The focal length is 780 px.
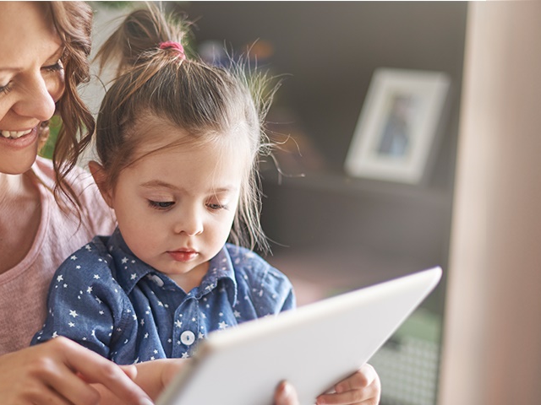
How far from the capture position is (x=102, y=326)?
848 mm

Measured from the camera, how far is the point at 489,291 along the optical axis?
4.47 ft

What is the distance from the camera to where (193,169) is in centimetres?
83

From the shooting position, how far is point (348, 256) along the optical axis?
2.17 m

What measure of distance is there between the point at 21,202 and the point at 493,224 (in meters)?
0.78

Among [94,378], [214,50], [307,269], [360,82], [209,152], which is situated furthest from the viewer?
[360,82]

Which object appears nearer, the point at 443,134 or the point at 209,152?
the point at 209,152

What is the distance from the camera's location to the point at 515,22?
1264 mm

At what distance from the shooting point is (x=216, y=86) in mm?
860

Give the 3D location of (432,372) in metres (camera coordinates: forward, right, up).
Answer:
(2.18, 0.45, -0.47)

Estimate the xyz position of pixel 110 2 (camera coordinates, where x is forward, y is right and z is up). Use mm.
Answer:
(920, -190, 239)

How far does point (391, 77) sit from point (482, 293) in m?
1.03

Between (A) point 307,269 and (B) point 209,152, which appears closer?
(B) point 209,152

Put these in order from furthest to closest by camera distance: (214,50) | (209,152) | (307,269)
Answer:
(307,269)
(214,50)
(209,152)

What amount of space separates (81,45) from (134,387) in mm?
355

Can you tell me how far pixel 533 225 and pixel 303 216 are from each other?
2.86 feet

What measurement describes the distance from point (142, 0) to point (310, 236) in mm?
619

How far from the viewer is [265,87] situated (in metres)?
0.97

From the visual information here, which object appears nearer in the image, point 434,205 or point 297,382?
point 297,382

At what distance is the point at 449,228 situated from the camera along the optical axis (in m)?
2.08

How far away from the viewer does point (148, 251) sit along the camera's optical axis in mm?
871

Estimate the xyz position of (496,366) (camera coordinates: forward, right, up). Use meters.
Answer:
(1.36, 0.39, -0.28)

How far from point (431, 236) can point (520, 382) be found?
0.93 metres
